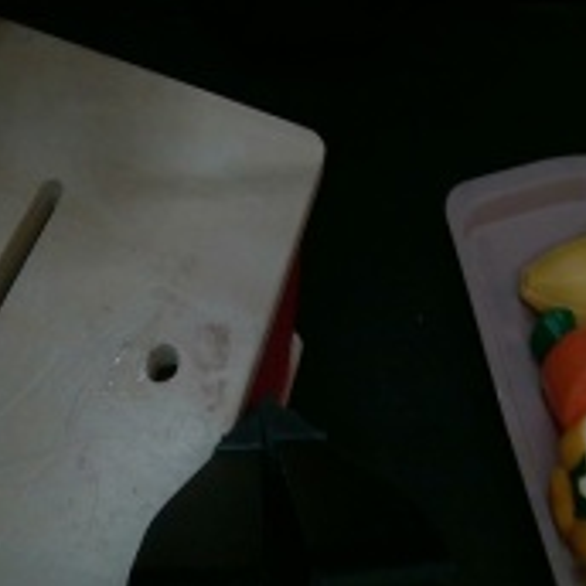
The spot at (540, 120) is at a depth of 37.4 cm.
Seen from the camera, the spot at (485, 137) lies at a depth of 36.4 cm.
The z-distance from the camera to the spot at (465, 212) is 32.4 cm.
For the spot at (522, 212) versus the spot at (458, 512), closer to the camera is the spot at (458, 512).
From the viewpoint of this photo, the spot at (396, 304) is 30.6 cm away.
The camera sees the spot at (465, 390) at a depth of 28.6 cm.
